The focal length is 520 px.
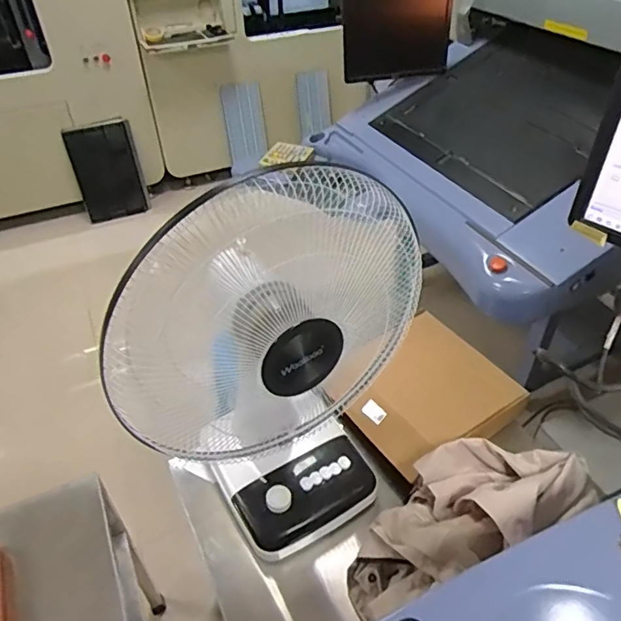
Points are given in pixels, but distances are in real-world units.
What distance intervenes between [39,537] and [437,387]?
31.84 inches

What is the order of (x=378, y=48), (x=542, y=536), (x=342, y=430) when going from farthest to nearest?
(x=378, y=48) > (x=342, y=430) > (x=542, y=536)

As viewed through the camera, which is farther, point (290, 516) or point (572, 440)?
point (572, 440)

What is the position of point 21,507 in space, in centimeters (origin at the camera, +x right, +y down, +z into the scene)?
(-53.3, 36.4, 95.7)

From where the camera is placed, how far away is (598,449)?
4.173 ft

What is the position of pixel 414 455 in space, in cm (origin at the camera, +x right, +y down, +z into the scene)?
(20.3, 28.4, 101.5)

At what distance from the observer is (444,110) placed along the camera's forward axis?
5.768 feet

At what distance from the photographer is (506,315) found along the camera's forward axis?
137.4 centimetres

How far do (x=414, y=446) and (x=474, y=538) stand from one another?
253 mm

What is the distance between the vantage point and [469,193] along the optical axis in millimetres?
1527

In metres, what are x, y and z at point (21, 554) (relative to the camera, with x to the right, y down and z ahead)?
(-0.510, 0.431, 0.916)

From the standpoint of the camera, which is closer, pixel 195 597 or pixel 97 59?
pixel 195 597

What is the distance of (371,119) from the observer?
1.882 m

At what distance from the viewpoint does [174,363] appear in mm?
823

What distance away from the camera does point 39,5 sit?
2.186m

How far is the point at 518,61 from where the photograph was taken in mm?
1764

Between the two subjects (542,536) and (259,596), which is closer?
(542,536)

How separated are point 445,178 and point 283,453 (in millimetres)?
1021

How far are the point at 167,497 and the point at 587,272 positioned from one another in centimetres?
133.8

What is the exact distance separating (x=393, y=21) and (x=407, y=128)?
0.367 meters

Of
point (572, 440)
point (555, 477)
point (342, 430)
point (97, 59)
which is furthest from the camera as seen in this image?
point (97, 59)

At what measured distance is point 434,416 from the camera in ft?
3.468

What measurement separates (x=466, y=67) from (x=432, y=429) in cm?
142.7
